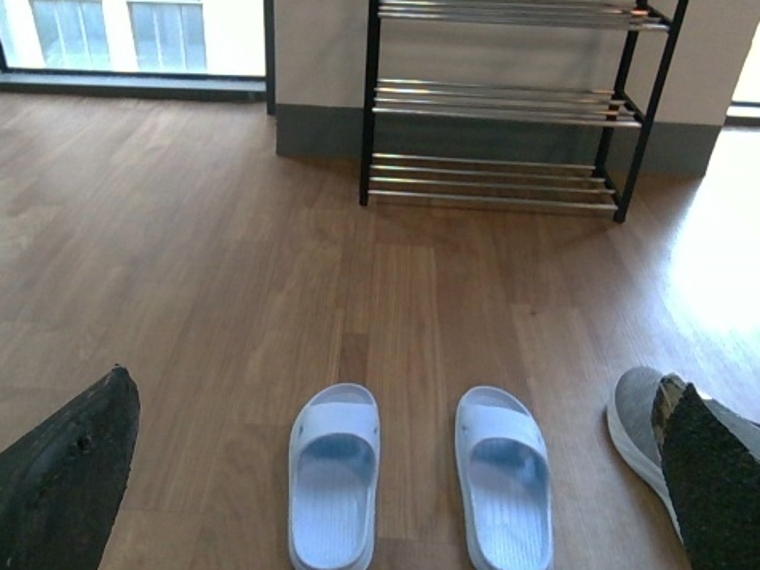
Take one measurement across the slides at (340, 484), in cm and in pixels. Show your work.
Actual span ≈ 9.1 cm
Edges: (289, 484), (377, 484)
Span in pixels = 377 − 289 = 88 px
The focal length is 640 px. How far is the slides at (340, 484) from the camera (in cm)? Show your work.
Depth = focal length × actual span ÷ span in pixels = 640 × 9.1 ÷ 88 = 66.2 cm
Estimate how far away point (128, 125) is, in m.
1.582
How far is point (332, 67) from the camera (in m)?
1.281
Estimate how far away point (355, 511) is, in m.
0.642
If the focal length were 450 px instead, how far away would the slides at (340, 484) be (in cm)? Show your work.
Depth = focal length × actual span ÷ span in pixels = 450 × 9.1 ÷ 88 = 46.5 cm
